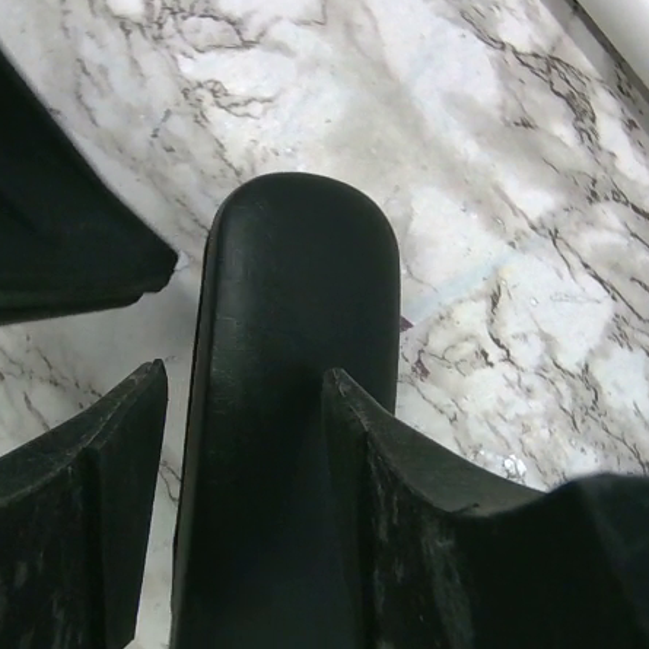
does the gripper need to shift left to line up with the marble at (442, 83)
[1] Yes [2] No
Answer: [2] No
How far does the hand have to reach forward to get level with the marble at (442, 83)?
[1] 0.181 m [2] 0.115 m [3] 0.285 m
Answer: [2] 0.115 m
